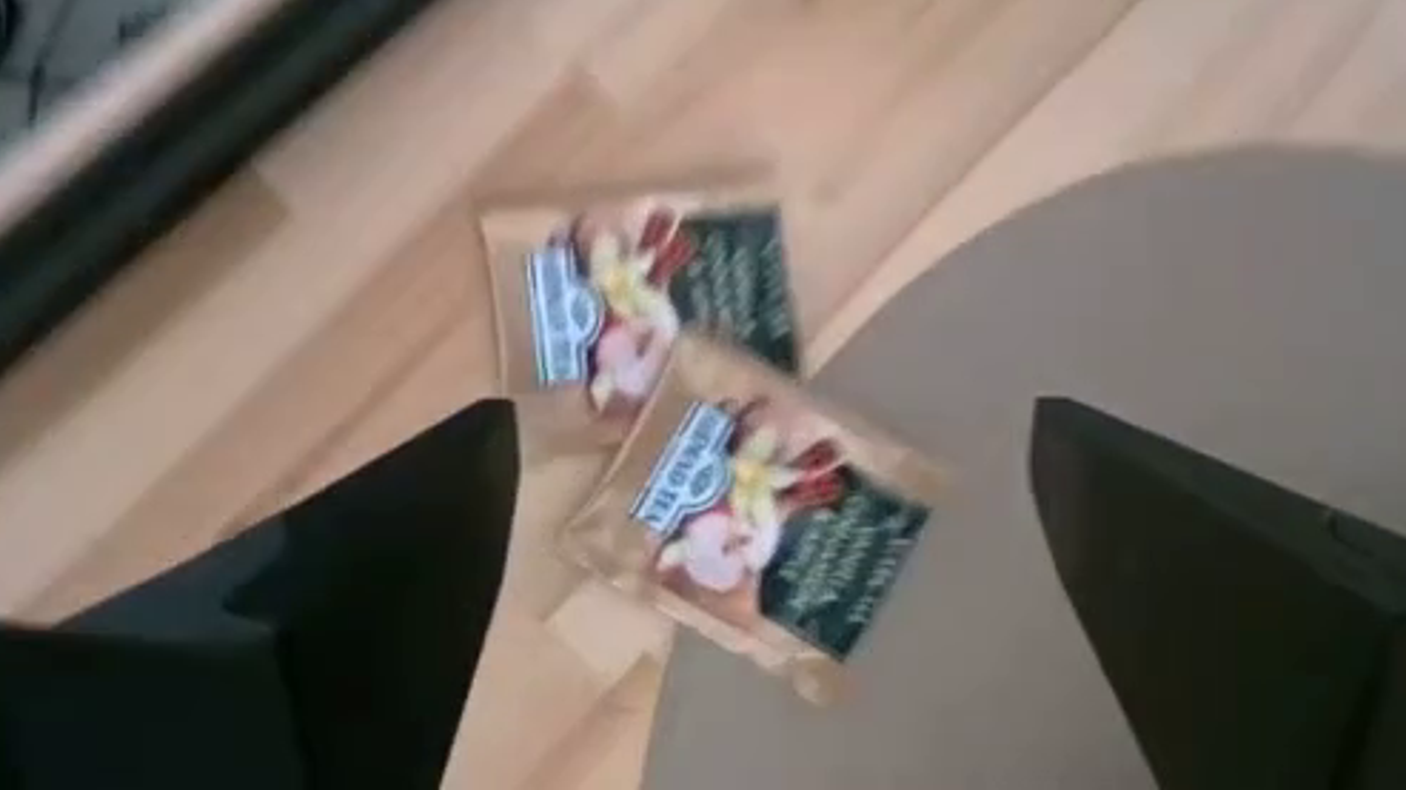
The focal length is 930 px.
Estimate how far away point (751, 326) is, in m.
0.236
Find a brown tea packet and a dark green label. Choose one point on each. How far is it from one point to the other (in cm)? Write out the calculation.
Brown tea packet: pixel (751, 520), depth: about 22.7 cm
Dark green label: pixel (731, 286), depth: about 23.6 cm
Offset in the image plane: about 5.8 cm
Depth offset = 23.6 - 22.7 = 0.9 cm
Straight-line distance = sqrt(offset in the image plane^2 + depth offset^2) = sqrt(5.8^2 + 0.9^2) = 5.9 cm
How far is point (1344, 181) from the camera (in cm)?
26.4
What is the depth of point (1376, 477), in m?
0.253
